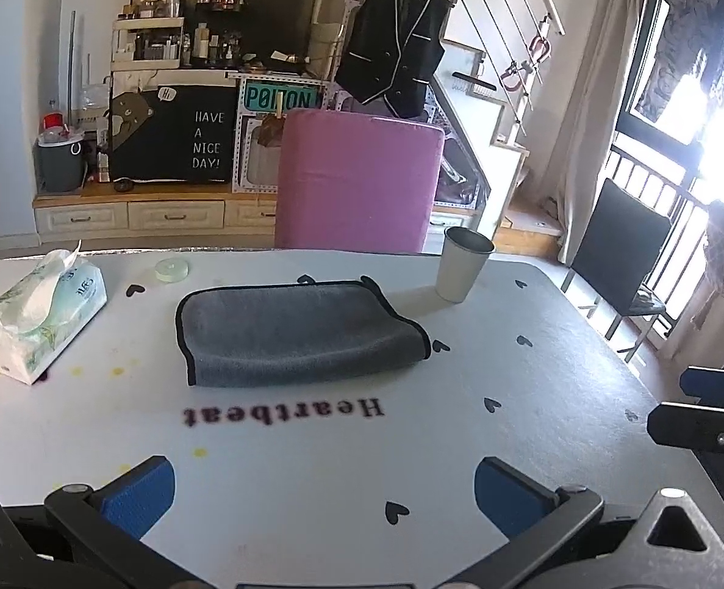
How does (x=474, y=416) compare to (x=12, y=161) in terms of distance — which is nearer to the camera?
(x=474, y=416)

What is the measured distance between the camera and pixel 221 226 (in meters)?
2.17

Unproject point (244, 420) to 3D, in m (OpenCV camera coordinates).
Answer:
(-0.121, 0.129, 0.444)

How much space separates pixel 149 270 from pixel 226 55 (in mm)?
1628

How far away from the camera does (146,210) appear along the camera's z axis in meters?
1.99

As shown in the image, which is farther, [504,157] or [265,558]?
[504,157]

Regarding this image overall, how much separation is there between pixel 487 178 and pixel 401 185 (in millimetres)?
672

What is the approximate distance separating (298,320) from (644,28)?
3.14m

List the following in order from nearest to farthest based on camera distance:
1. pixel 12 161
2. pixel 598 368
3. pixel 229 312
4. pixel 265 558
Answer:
pixel 265 558, pixel 229 312, pixel 598 368, pixel 12 161

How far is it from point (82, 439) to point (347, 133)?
1.74 meters

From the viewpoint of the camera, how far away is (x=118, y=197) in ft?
6.34

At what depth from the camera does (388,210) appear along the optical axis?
2133 mm

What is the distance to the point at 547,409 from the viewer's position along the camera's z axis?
55.9cm

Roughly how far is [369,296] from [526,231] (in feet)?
7.79

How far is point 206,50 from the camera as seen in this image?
1.77 m

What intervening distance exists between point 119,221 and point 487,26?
2052 millimetres

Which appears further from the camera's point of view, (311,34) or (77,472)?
(311,34)

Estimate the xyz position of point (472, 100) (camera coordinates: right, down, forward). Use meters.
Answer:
(0.579, -1.015, 2.170)

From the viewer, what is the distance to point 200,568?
30.3cm

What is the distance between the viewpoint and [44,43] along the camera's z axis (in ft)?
5.12

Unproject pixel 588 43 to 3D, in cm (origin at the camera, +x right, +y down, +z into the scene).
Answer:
(157.6, -177.6, 251.2)

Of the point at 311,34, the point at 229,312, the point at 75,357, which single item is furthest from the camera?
the point at 311,34

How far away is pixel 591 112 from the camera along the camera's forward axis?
2624 mm
